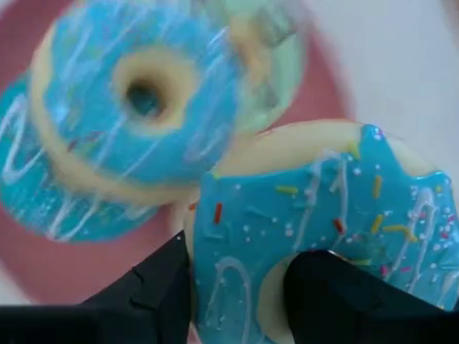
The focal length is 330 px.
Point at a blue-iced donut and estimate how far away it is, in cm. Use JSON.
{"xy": [136, 77], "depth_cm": 12.5}
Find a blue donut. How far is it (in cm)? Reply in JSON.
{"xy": [70, 216], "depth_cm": 14.5}
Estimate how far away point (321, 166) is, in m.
0.078
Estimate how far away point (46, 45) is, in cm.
11.2
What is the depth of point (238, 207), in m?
0.079
